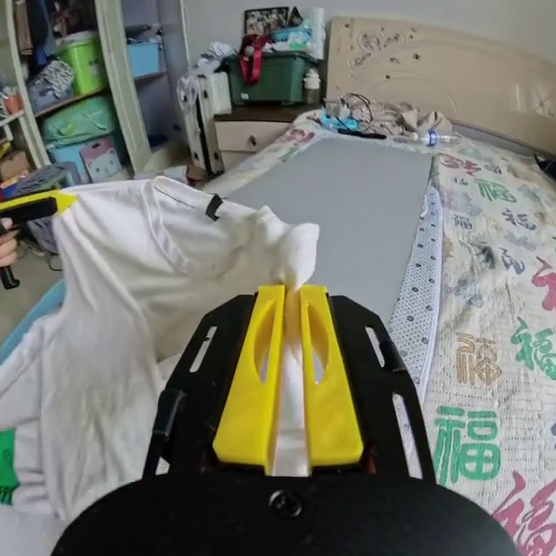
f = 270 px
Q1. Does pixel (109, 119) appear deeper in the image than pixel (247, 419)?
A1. yes

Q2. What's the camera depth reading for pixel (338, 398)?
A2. 6.9 cm

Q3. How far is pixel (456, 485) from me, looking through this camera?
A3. 20.3 cm

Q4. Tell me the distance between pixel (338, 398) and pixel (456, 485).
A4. 28.9 cm

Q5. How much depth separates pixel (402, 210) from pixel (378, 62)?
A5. 70.0 cm

